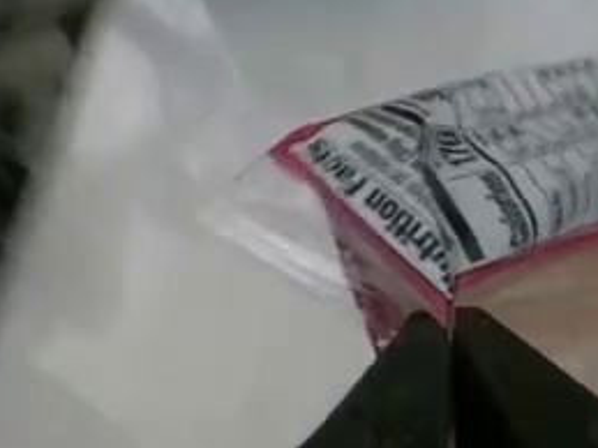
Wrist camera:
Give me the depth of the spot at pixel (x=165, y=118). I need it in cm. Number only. 36.0
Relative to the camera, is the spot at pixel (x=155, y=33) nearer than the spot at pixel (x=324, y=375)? no
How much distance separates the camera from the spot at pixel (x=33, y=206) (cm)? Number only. 37.0
